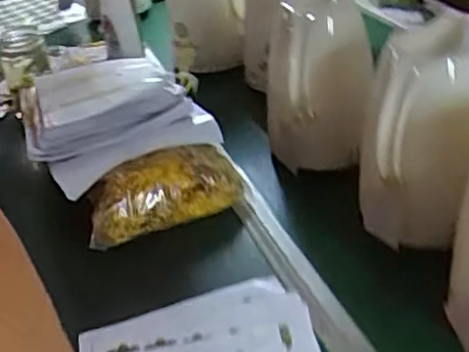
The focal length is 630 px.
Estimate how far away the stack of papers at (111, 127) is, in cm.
92.4
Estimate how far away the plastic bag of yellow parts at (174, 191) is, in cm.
80.5
